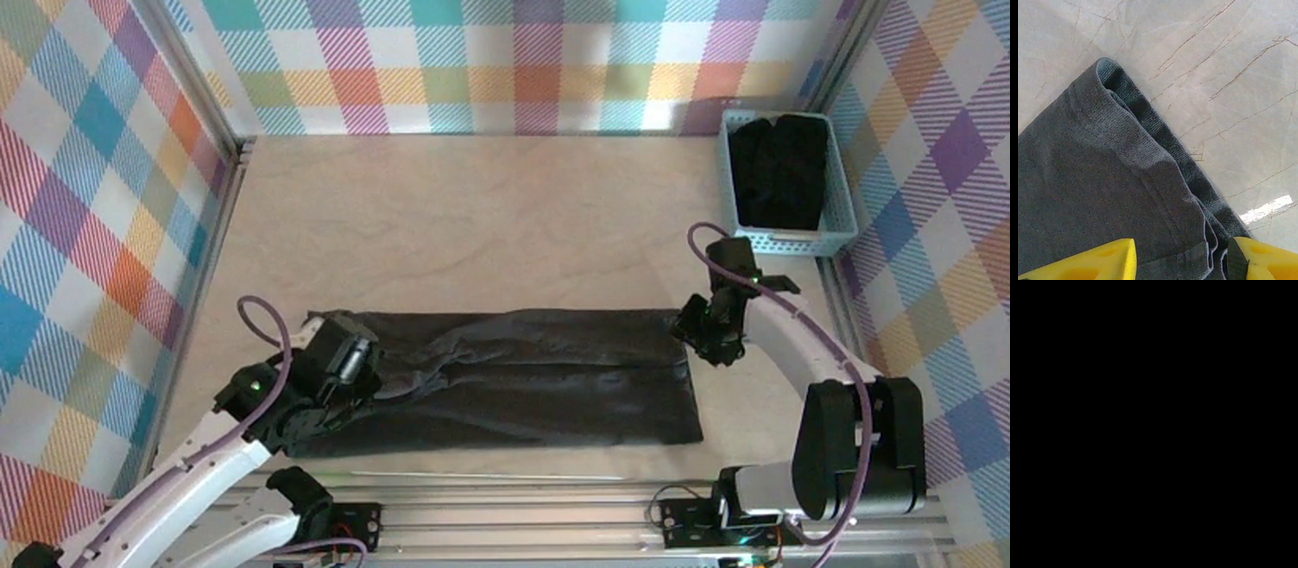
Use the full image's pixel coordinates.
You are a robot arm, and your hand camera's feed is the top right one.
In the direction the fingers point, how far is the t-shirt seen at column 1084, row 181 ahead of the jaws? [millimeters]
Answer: 50 millimeters.
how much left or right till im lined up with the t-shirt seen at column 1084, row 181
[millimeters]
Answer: Left 53 millimeters.
